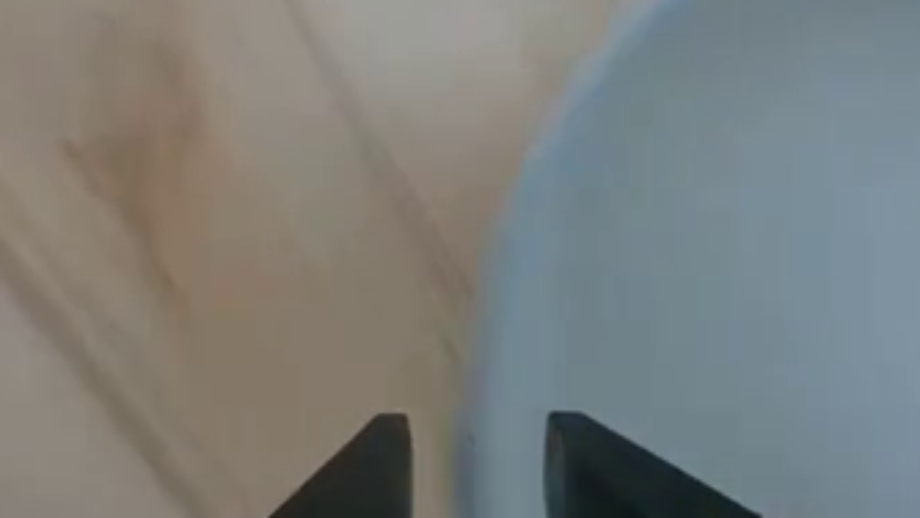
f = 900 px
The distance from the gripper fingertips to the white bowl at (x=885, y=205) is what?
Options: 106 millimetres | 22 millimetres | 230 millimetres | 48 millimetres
106 millimetres
